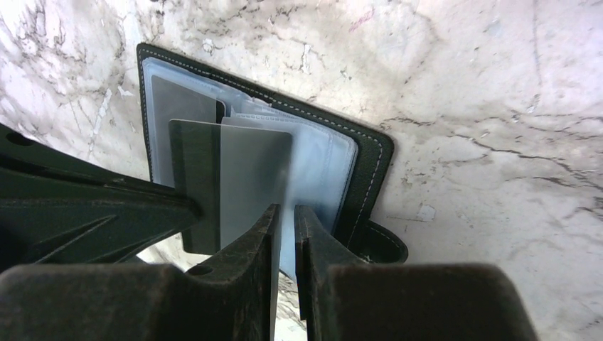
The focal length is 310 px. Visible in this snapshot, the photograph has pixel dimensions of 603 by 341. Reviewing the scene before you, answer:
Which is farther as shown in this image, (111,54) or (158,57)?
(111,54)

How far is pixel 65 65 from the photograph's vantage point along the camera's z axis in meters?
0.25

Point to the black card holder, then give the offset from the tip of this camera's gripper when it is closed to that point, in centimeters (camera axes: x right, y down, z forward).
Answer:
(369, 163), offset (3.4, -2.2, -2.3)

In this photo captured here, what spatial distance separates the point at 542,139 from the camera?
3.67 inches

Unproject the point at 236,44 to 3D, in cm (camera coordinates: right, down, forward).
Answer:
(-3.2, -6.0, 14.5)

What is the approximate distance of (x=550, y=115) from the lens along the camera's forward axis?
9.0 centimetres

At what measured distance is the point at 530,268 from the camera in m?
0.11

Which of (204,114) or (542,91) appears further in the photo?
(204,114)

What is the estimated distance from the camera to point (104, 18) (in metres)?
0.20

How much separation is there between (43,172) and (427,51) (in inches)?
6.24

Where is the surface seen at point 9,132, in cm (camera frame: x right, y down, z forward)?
(-12.8, -1.7, 13.3)

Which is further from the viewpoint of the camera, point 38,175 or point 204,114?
point 204,114

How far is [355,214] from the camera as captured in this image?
0.14 m

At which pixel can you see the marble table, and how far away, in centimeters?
[483,106], 9.9 centimeters

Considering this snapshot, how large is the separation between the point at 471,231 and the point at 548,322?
43 mm

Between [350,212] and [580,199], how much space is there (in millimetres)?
79

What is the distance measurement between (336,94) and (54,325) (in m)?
0.11

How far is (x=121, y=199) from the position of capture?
137mm

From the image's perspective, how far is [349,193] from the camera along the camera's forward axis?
0.14 meters
